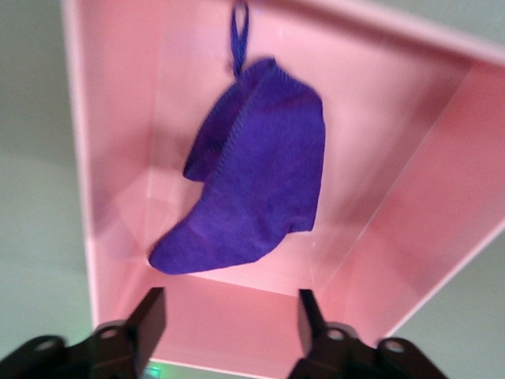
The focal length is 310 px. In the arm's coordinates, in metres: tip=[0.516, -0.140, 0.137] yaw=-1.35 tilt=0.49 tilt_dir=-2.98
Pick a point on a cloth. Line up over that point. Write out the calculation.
Cloth: at (252, 174)
Going straight down, the gripper lands at: (243, 194)
Offset right in the picture ~ 0.007 m
Offset up in the picture ~ 0.019 m
Picture right, in the arm's axes = (cos(yaw), sin(yaw)) = (cos(-1.35), sin(-1.35)) = (0.219, -0.976)
Picture up, in the arm's axes = (-sin(yaw), cos(yaw)) = (0.976, 0.219)
Move = offset right * picture right + offset up * picture up = 0.007 * (0.219, -0.976) + 0.019 * (0.976, 0.219) = (0.020, -0.003) m
Goal = tip + move = (0.516, -0.140) + (0.020, -0.003) = (0.536, -0.143) m
Length of the move = sqrt(0.020**2 + (-0.003)**2) = 0.02022 m
Lined up before the move (within 0.02 m)? 0.02022 >= 0.02, so no
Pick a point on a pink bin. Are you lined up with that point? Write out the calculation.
Pink bin: at (427, 197)
Going straight down, the gripper lands at: (243, 194)
Offset right in the picture ~ 0.143 m
Offset up in the picture ~ 0.005 m
Picture right, in the arm's axes = (cos(yaw), sin(yaw)) = (cos(-1.35), sin(-1.35)) = (0.219, -0.976)
Picture up, in the arm's axes = (-sin(yaw), cos(yaw)) = (0.976, 0.219)
Move = offset right * picture right + offset up * picture up = 0.143 * (0.219, -0.976) + 0.005 * (0.976, 0.219) = (0.036, -0.138) m
Goal = tip + move = (0.516, -0.140) + (0.036, -0.138) = (0.552, -0.278) m
Length of the move = sqrt(0.036**2 + (-0.138)**2) = 0.143 m
Lined up (within 0.02 m)? 0.143 >= 0.02, so no
